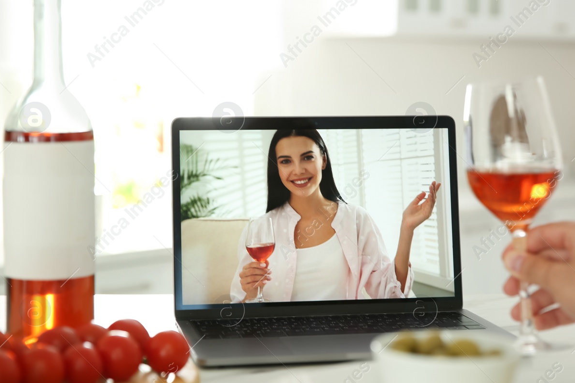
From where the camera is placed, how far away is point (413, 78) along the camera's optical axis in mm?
3319

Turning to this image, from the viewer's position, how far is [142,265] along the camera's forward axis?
2.30 meters

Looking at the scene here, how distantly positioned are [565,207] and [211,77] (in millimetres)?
1679

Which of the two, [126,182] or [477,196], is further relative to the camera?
[126,182]

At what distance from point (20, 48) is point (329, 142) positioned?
5.57ft

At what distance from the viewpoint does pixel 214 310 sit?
0.93m

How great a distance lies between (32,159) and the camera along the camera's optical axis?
2.47 ft

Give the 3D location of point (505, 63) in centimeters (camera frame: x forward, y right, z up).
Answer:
(367, 113, 66)

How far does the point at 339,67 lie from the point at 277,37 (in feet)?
1.15

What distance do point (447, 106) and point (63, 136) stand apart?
2.84m

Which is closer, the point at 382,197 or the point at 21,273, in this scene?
the point at 21,273

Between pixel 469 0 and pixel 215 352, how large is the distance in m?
2.70

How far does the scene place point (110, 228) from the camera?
241 cm

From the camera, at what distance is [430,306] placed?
36.9 inches

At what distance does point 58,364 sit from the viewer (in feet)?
2.01

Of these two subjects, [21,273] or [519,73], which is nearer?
[21,273]

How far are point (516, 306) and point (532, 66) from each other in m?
3.35

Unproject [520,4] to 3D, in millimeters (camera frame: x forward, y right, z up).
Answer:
(3154, 1040, 837)

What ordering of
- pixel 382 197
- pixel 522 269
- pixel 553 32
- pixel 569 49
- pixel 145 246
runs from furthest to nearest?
pixel 569 49
pixel 553 32
pixel 145 246
pixel 382 197
pixel 522 269

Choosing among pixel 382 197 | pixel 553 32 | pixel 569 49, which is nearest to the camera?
pixel 382 197

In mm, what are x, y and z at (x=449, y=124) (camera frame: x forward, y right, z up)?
(1028, 235, 98)

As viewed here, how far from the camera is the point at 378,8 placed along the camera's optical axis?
9.55ft

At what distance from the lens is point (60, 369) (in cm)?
61
